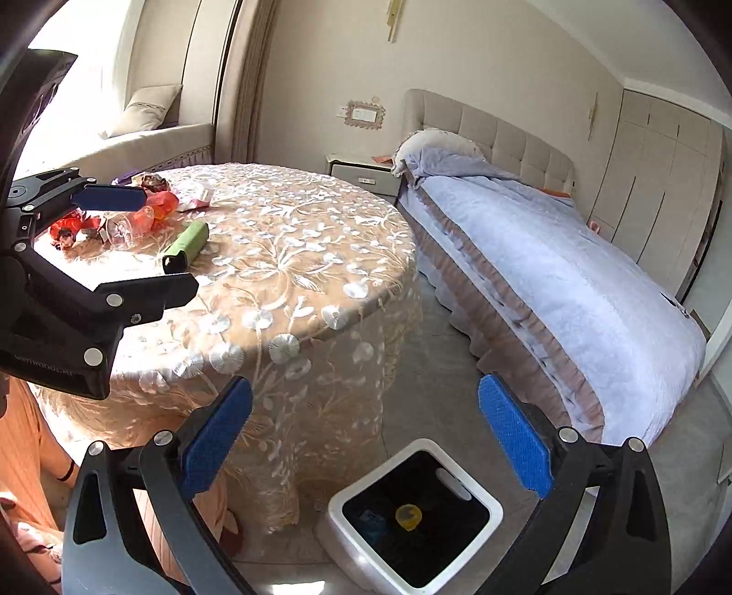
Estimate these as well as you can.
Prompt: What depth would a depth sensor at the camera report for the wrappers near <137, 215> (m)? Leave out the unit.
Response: 0.251

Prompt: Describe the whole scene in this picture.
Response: This is a bedroom with a round table draped in a floral lace cloth, a bed with a light blue cover and a tufted headboard, and a wardrobe on the right. An open white-rimmed bin stands on the floor near the table, and someone is partly visible at the lower left. Black gripper parts with blue pads reach in from the edges of the view.

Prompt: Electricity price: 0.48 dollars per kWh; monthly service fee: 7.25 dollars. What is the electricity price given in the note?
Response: 0.48 dollars per kWh

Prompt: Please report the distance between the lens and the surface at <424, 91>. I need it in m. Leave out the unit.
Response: 1.605

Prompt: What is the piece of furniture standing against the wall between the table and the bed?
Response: It is a small nightstand with drawers.

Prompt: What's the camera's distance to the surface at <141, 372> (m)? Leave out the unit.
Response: 0.143

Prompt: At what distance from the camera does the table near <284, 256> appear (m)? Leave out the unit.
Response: 0.304

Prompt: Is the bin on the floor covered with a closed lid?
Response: No, the top of the bin is open.

